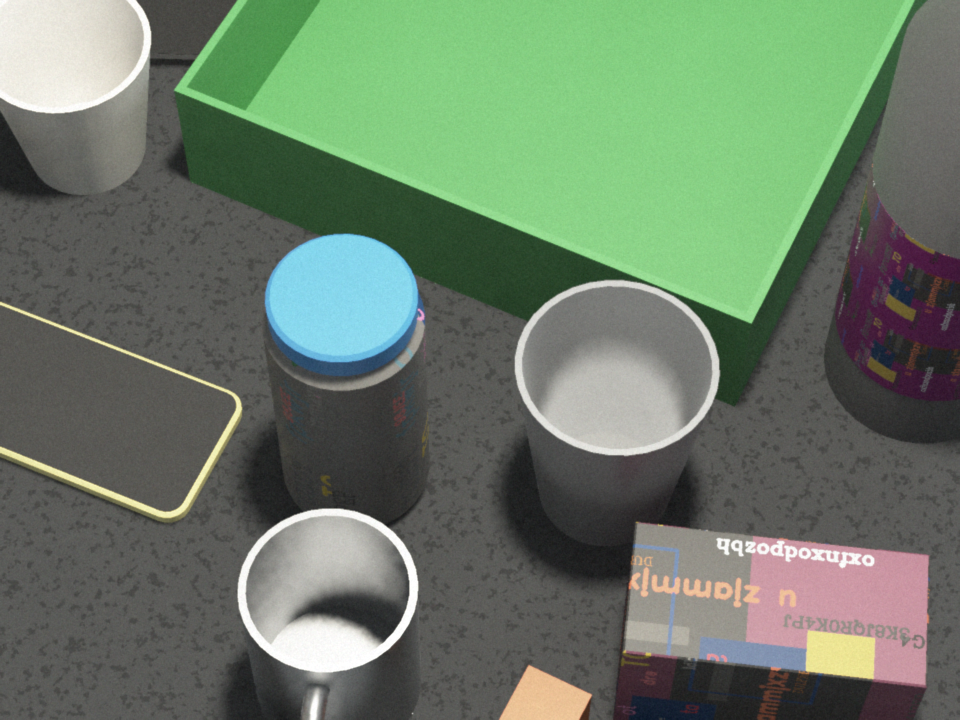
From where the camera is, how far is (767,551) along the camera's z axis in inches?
37.84

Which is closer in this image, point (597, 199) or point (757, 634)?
point (757, 634)

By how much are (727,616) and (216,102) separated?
0.354m

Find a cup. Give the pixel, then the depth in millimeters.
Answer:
[613, 398], 1051 millimeters

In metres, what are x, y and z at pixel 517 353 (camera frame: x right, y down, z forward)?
(0.016, -0.003, 0.970)

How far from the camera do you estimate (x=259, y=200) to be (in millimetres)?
1135

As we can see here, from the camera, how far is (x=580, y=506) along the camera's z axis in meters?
1.007

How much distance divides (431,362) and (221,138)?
15.0 cm

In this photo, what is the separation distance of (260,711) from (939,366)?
0.340 metres

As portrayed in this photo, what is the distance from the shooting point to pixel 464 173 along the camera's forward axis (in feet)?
3.780

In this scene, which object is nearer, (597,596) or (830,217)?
(597,596)

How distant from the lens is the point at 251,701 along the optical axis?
1005 mm

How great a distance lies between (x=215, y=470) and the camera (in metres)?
1.066

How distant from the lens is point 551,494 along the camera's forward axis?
1.018 meters

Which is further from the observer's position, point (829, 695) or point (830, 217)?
point (830, 217)

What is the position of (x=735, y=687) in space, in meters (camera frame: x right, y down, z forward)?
(0.108, 0.138, 0.954)

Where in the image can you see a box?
[770, 629]

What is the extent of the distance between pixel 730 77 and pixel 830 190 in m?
0.112

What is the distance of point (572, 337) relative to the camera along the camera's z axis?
1.009 metres
